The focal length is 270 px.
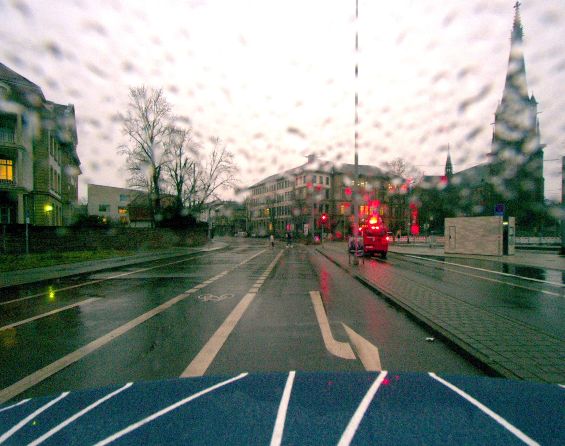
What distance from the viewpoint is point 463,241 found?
19606mm

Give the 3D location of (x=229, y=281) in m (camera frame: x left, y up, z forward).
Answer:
(1.94, -2.17, 10.08)

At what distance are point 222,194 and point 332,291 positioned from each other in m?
32.5

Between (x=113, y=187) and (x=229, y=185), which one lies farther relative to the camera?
(x=113, y=187)

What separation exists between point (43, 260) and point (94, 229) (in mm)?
11481

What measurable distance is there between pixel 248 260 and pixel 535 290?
13.9 metres

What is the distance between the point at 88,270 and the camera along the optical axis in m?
13.4

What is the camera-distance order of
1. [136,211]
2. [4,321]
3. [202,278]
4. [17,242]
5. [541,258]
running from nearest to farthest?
[4,321], [202,278], [541,258], [17,242], [136,211]

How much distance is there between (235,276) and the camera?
435 inches

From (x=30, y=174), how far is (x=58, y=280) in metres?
30.2

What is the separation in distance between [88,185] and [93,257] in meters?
73.6

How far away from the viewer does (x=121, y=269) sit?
561 inches

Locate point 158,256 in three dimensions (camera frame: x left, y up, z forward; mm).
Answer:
(9202, -2541, 20617)

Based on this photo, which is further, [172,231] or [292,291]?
[172,231]

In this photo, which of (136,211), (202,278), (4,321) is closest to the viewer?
(4,321)

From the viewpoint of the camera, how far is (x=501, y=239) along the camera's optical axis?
17.6 meters

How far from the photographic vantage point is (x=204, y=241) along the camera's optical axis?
4033 centimetres

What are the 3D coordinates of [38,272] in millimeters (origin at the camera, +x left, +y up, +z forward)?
(10596, -2200, 12224)

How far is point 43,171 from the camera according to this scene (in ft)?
107

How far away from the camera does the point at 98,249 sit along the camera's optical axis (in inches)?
828

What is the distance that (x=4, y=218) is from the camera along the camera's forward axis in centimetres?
3125

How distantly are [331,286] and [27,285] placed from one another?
10226mm

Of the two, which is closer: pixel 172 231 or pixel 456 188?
pixel 172 231
